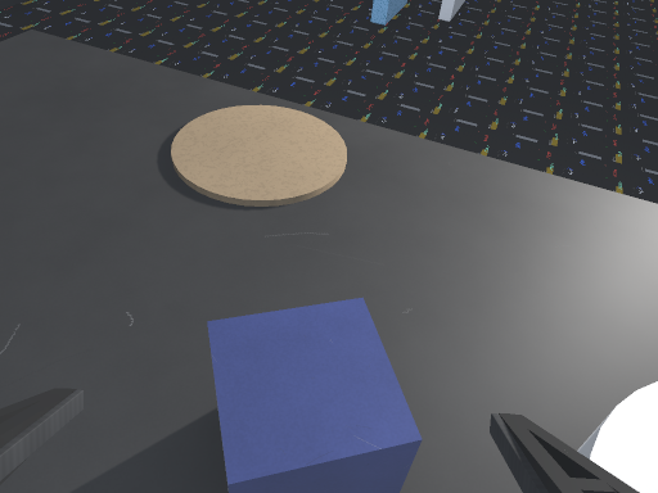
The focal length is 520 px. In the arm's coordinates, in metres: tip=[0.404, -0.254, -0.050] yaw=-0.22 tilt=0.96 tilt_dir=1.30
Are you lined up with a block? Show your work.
Block: at (310, 402)
Going straight down, the gripper lands at: (282, 456)
Error right in the image ≈ 0.006 m
Error up in the image ≈ 0.015 m
Image right, in the arm's axes = (cos(yaw), sin(yaw)) = (cos(-0.22), sin(-0.22)) = (0.976, -0.218)
Image up, in the arm's axes = (-sin(yaw), cos(yaw)) = (0.218, 0.976)
Move = error right × image right + error up × image up = 0.006 × (0.976, -0.218) + 0.015 × (0.218, 0.976) = (0.009, 0.013) m
Target = tip + move = (0.404, -0.254) + (0.009, 0.013) = (0.413, -0.241) m
Length of the move = √(0.009² + 0.013²) = 0.016 m
Lined up (within 0.02 m)? 0.016 < 0.02, so yes
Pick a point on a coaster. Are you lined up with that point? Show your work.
Coaster: at (258, 155)
Going straight down, the gripper lands at: (282, 456)
Error right in the image ≈ -0.034 m
Error up in the image ≈ 0.190 m
Image right, in the arm's axes = (cos(yaw), sin(yaw)) = (cos(-0.22), sin(-0.22)) = (0.976, -0.218)
Image up, in the arm's axes = (-sin(yaw), cos(yaw)) = (0.218, 0.976)
Move = error right × image right + error up × image up = -0.034 × (0.976, -0.218) + 0.190 × (0.218, 0.976) = (0.008, 0.193) m
Target = tip + move = (0.404, -0.254) + (0.008, 0.193) = (0.412, -0.061) m
Length of the move = √(0.008² + 0.193²) = 0.193 m
Lined up (within 0.02 m)? 0.193 ≥ 0.02, so no
